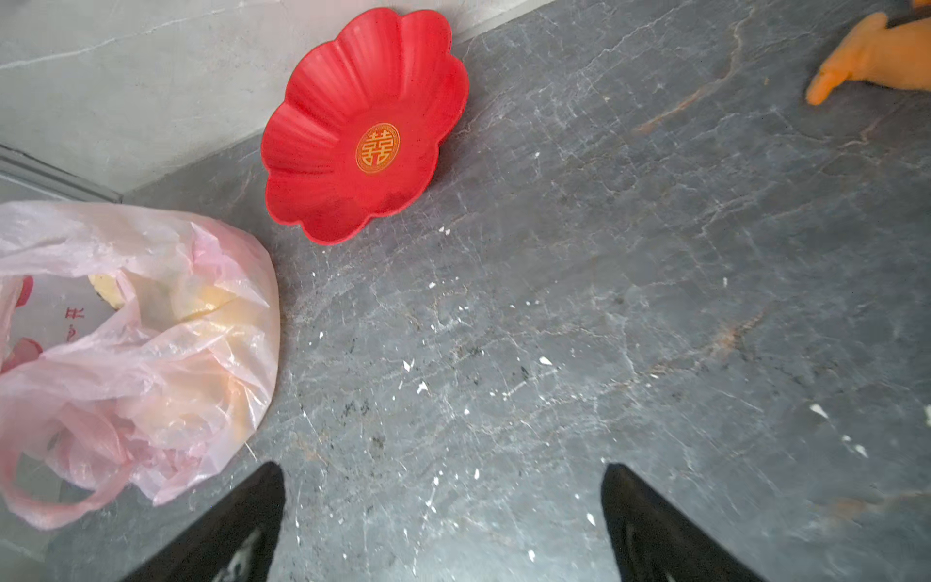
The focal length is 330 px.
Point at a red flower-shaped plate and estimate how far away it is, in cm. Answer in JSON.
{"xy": [362, 126], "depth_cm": 39.8}
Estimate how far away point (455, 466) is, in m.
0.272
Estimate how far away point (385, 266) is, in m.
0.344
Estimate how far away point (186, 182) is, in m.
0.522
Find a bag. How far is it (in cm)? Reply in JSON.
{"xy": [151, 352], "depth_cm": 28.8}
